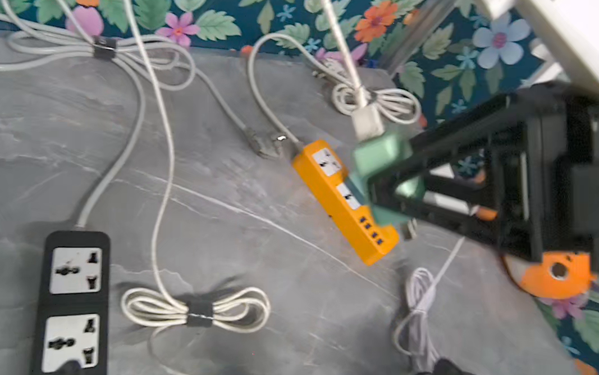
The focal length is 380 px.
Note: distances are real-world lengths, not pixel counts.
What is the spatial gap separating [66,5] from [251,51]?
10.39 inches

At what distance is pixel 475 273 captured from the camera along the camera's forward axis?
59.0 centimetres

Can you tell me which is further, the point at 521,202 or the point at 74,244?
the point at 74,244

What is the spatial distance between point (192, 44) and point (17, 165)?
28.8cm

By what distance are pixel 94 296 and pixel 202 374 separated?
0.111 m

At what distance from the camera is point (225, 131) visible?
1.549 ft

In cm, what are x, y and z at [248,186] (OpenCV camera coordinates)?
(-6.4, -0.2, 44.7)

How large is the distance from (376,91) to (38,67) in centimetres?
49.9

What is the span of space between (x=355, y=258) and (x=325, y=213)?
63mm

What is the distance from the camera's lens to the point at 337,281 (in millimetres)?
446

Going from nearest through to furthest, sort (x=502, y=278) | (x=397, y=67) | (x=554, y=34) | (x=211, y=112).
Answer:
(x=554, y=34) < (x=211, y=112) < (x=502, y=278) < (x=397, y=67)

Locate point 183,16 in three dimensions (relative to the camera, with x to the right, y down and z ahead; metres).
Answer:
(-0.159, -0.217, 0.484)

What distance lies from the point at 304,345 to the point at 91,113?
1.040 ft

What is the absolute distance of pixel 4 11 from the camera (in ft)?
1.220

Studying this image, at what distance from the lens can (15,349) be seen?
261 millimetres

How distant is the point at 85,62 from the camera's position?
413 mm

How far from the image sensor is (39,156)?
33.4 centimetres

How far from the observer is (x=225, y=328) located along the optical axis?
0.349 meters

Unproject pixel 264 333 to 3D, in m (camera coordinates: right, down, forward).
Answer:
(-0.036, 0.131, 0.369)

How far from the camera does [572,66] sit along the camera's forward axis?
0.165 meters

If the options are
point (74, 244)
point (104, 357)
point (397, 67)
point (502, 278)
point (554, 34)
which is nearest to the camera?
point (554, 34)

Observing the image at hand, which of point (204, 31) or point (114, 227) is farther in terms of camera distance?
point (204, 31)

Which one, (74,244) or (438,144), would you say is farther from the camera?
(74,244)
